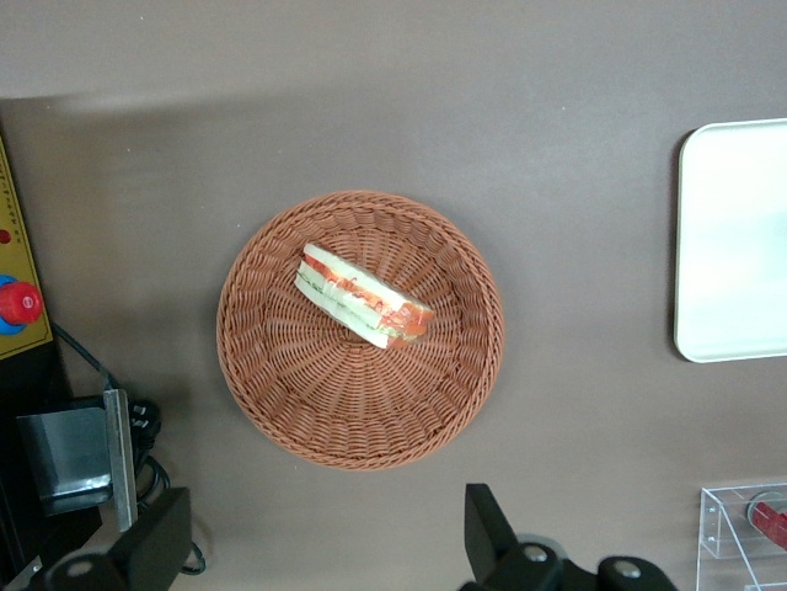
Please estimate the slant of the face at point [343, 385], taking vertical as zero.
87°.
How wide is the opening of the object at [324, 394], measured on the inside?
10.8 inches.
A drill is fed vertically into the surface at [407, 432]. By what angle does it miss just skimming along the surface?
33°.
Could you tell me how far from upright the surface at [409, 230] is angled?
30°.
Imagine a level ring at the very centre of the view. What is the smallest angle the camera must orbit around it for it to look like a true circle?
10°.
